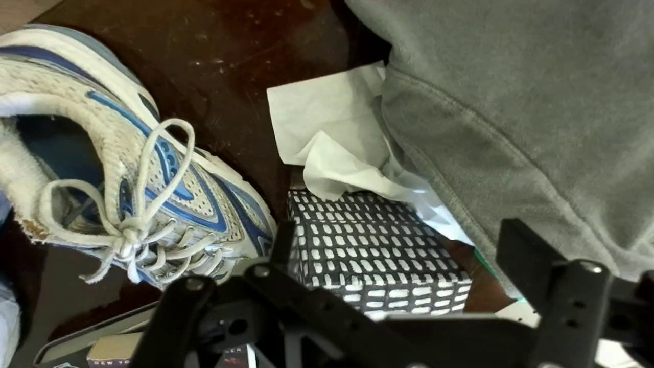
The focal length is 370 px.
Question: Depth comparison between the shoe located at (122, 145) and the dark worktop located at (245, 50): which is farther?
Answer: The dark worktop

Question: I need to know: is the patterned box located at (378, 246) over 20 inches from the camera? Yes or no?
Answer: No

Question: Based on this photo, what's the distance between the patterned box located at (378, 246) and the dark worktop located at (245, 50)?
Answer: Around 17.5 centimeters

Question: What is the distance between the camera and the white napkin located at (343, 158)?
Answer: Around 30.9 centimeters

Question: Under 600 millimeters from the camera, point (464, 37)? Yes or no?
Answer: Yes

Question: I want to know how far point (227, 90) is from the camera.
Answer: Around 29.2 centimeters

